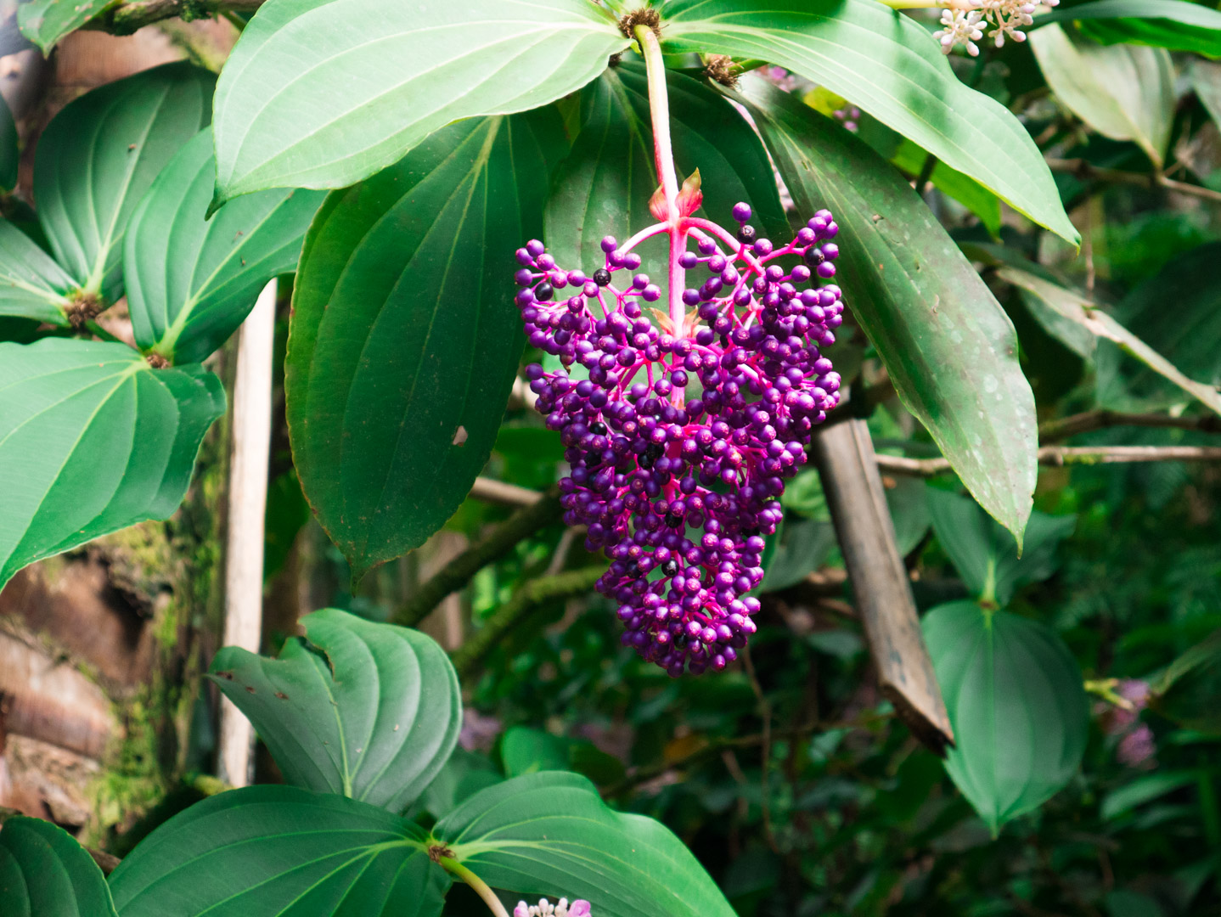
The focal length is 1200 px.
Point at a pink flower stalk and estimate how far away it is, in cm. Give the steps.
Pixel: (686, 404)
Edge pixels: (652, 33), (677, 673)
Span in pixels = sqrt((677 - 652)^2 + (673 - 33)^2) = 640 px
Physical span: about 33.6 cm
Depth = focal length * physical span / span in pixels = 1200 * 33.6 / 640 = 63.0 cm
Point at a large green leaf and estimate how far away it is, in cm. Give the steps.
Pixel: (914, 304)
Edge pixels: (756, 77), (1031, 502)
Span in pixels = sqrt((1031 - 756)^2 + (502 - 77)^2) = 506 px
Physical span: about 28.1 cm
Depth = focal length * physical span / span in pixels = 1200 * 28.1 / 506 = 66.6 cm
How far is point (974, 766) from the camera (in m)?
1.014
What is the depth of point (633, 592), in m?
0.662
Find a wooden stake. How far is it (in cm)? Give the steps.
Pixel: (248, 518)
Edge pixels: (233, 785), (270, 284)
Span in pixels = sqrt((270 - 233)^2 + (785 - 284)^2) = 502 px
Physical span: about 42.2 cm
Depth = focal length * physical span / span in pixels = 1200 * 42.2 / 502 = 100.9 cm
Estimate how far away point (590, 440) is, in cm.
62.5
